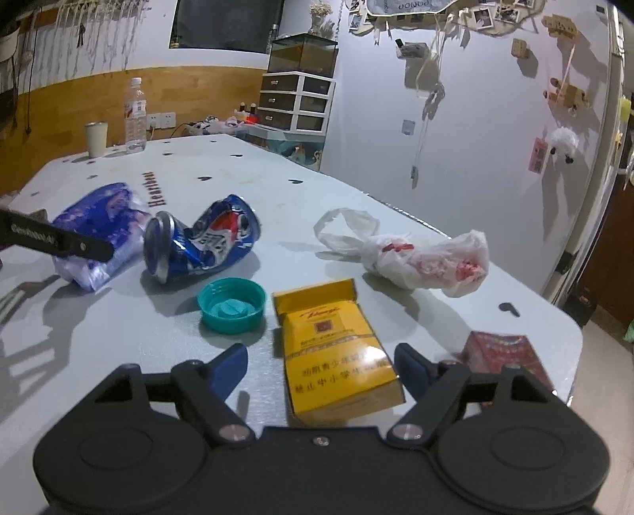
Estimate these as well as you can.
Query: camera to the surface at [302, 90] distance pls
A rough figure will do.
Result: It's roughly 1112 mm from the lens.
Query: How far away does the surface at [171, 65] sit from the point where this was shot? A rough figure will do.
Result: The depth is 1111 mm.
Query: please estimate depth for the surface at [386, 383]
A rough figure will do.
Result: Roughly 131 mm.
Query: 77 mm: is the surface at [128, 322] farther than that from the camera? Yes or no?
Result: Yes
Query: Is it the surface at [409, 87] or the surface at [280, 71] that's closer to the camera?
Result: The surface at [409, 87] is in front.
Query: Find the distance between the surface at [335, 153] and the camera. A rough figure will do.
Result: Looks like 1312 mm.
